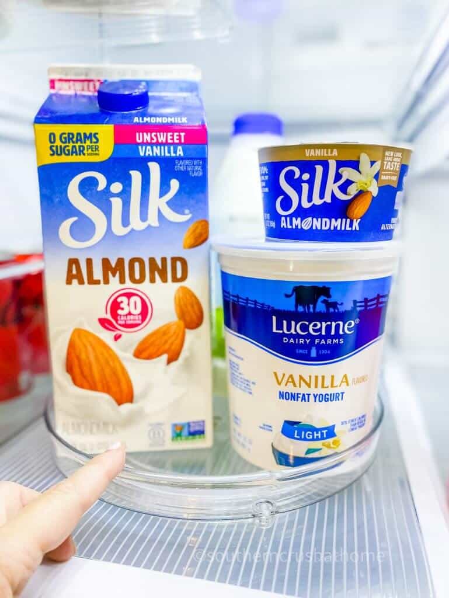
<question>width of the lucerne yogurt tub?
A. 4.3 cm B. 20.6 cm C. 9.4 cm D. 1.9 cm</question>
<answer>C</answer>
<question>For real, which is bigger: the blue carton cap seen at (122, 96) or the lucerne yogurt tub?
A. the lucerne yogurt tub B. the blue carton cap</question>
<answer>A</answer>
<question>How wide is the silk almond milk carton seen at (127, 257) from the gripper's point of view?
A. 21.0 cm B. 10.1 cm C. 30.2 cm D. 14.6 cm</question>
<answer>B</answer>
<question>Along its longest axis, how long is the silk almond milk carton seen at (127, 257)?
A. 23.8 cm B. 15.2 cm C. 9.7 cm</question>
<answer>A</answer>
